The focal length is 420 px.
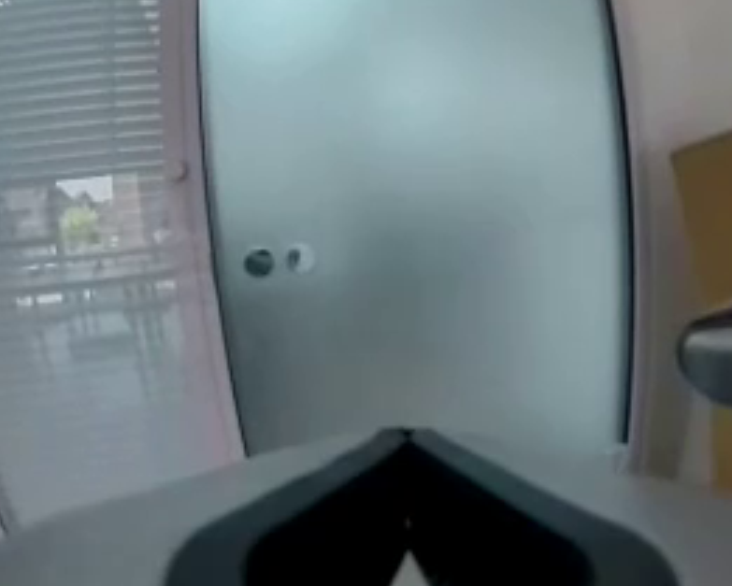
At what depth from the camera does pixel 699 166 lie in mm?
616

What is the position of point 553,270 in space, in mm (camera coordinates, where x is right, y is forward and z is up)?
(363, 773, 37)

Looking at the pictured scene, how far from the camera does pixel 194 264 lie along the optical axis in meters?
0.55

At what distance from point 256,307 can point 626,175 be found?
31.37 inches

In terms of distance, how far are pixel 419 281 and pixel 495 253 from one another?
0.15 m

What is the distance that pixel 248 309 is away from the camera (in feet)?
1.97

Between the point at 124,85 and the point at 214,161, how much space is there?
0.16 meters

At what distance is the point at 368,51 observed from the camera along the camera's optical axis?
1.921ft

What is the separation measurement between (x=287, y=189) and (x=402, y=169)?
0.18 meters

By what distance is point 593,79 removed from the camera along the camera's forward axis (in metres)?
0.73

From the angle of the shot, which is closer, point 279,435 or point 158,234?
point 158,234

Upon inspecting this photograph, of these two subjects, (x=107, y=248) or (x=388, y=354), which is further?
(x=388, y=354)

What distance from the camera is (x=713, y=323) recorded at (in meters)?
0.13

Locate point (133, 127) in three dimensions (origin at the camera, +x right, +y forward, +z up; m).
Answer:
(-0.312, 0.491, 0.211)

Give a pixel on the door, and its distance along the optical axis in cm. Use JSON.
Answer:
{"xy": [402, 74], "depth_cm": 61.0}

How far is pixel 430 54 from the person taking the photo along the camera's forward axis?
24.32 inches

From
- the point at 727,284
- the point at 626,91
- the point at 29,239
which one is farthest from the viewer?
the point at 626,91

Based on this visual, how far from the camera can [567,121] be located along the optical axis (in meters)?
0.73
